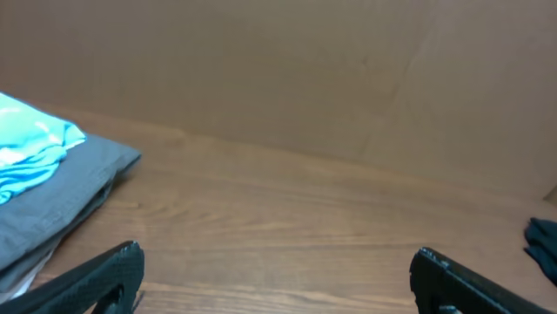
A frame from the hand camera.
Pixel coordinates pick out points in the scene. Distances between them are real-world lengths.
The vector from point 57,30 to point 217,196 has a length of 402 mm.
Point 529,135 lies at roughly 742 mm from the camera.
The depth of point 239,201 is 473 mm.
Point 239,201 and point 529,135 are 789 mm apart.
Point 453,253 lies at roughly 522 mm from the camera.
